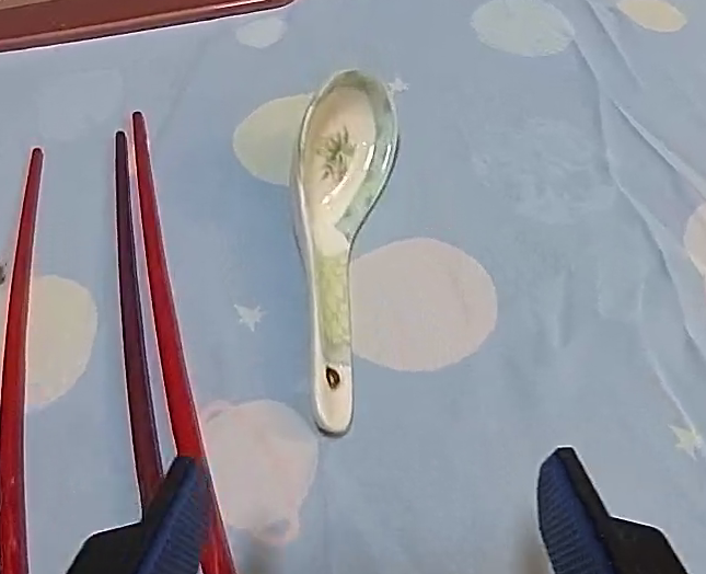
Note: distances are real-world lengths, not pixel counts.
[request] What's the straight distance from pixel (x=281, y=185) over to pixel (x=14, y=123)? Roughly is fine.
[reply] 5 inches
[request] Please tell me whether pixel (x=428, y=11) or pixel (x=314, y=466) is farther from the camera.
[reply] pixel (x=428, y=11)
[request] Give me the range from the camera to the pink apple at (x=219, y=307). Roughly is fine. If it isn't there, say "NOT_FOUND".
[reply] NOT_FOUND
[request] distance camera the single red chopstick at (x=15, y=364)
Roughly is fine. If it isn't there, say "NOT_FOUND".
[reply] 8 inches
